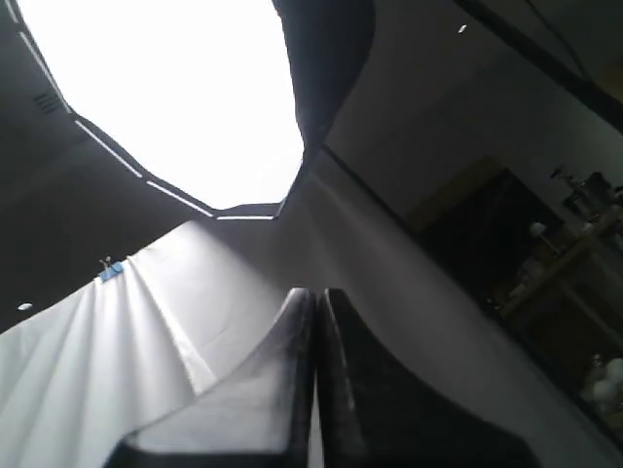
what depth is the surface at (588, 48) at
[A] 3.87 meters
[B] 2.69 meters
[B]

From this vantage point, how far off is the surface at (377, 226)?
[A] 1.08 meters
[B] 2.12 meters
[A]

how about the surface at (126, 218), is it farther than 2 meters from the camera
[A] No
[B] Yes
[B]

